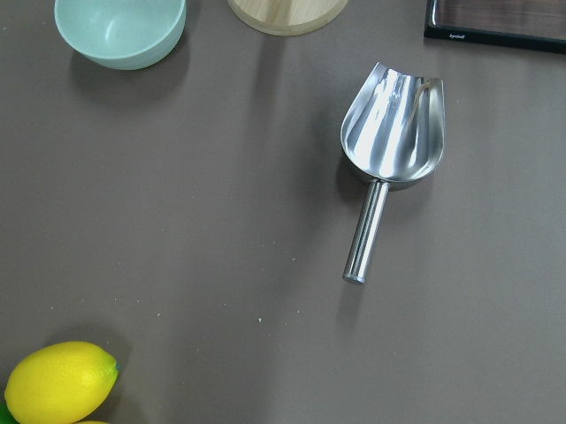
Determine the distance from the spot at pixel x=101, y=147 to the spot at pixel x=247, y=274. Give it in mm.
~208 mm
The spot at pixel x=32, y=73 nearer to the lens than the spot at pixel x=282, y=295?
No
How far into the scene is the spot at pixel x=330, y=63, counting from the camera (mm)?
~449 mm
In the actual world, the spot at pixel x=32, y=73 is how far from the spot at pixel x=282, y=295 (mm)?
~376 mm
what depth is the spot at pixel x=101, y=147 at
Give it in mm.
~437 mm
